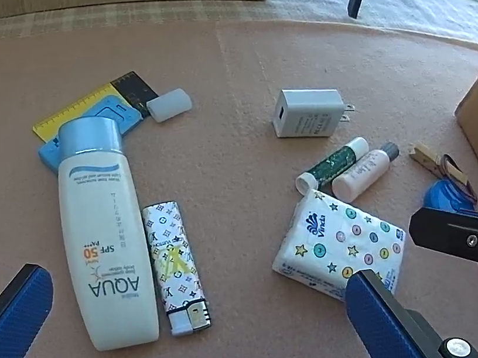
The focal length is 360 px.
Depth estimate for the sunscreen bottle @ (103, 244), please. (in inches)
7.4 in
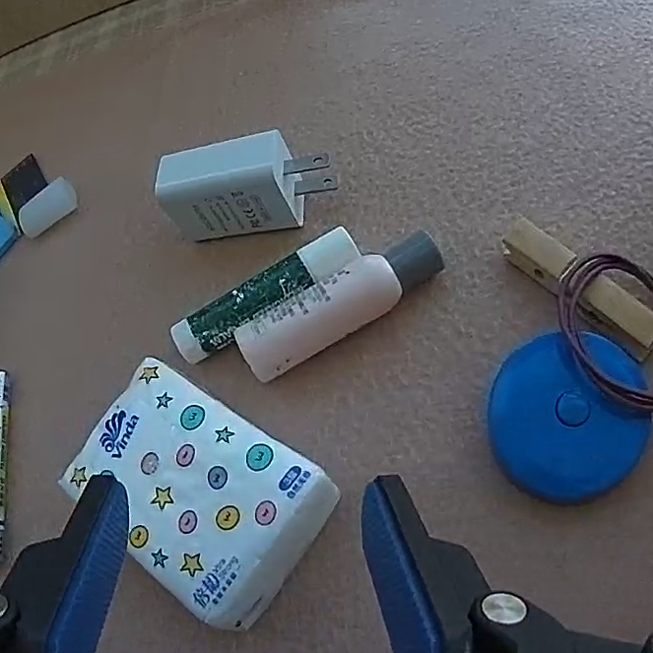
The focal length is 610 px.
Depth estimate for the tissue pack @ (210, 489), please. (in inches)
6.6 in
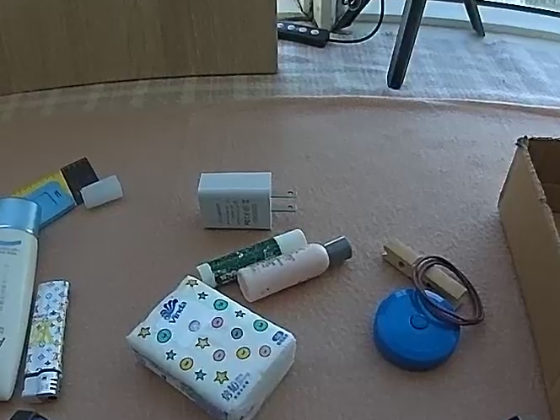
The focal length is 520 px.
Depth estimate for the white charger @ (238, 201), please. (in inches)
13.0 in
